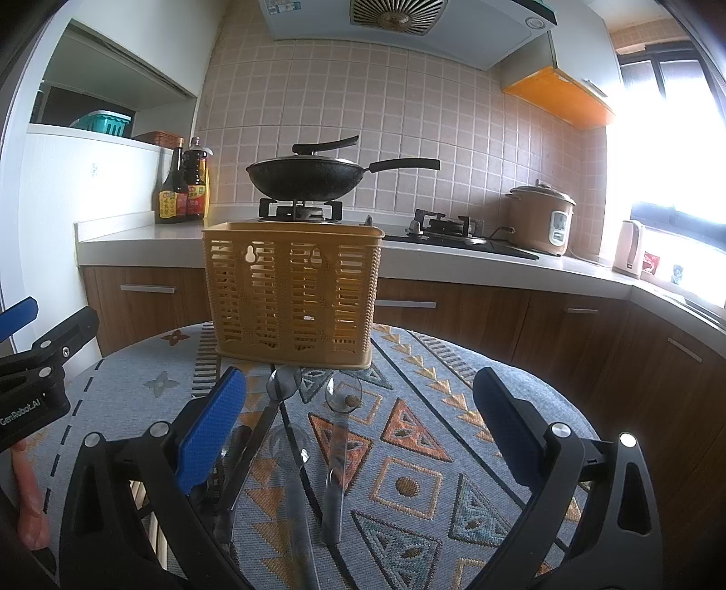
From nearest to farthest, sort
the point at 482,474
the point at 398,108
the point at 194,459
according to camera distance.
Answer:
the point at 194,459
the point at 482,474
the point at 398,108

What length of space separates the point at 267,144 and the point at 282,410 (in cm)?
95.9

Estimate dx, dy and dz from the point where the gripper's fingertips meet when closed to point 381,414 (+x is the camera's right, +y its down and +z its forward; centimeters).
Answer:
(1.6, 7.1, 10.8)

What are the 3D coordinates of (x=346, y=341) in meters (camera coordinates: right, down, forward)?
(-0.016, 0.049, 0.290)

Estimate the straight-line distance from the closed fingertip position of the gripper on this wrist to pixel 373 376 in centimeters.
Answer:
17.1

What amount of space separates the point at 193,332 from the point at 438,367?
12.72 inches

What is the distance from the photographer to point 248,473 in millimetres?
159

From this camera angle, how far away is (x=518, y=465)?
0.065 m

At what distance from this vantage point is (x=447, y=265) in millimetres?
454

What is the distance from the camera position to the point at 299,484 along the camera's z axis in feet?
0.522

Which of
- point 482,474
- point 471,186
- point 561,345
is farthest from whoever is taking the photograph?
point 471,186

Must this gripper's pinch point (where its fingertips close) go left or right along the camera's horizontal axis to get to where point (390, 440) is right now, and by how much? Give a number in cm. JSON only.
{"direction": "right", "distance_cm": 2.2}

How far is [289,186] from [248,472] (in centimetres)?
58.4

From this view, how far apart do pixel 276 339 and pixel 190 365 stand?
0.109 metres

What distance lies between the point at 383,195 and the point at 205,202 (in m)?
0.642

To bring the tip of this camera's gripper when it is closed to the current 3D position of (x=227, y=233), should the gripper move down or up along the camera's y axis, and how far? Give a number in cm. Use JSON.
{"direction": "up", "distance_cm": 9.6}

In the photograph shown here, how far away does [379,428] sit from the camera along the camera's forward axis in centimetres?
22.1

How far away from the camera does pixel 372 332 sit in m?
0.385

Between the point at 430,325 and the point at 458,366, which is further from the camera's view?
the point at 430,325

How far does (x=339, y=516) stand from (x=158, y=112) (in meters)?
1.337

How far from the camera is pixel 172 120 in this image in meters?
0.744

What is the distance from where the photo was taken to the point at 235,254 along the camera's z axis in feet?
0.826

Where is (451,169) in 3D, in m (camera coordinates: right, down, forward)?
(0.349, -0.489, 0.969)

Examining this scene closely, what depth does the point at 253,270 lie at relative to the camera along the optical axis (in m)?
0.258

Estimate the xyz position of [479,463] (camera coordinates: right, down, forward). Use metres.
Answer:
(0.095, 0.136, 0.181)

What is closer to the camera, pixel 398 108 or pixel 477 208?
pixel 398 108

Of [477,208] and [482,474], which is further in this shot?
[477,208]
